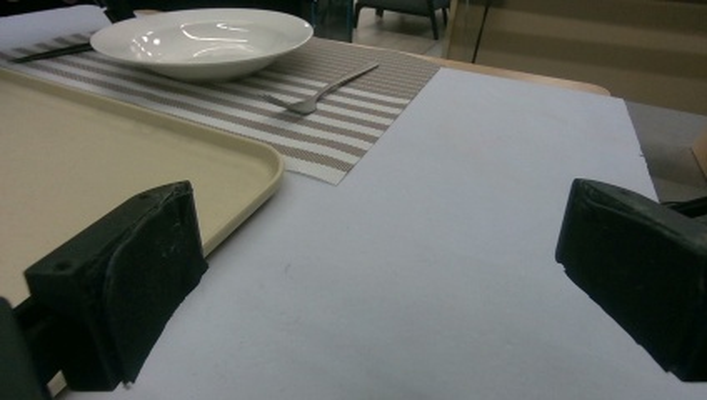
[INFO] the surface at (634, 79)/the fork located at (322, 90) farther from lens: surface at (634, 79)
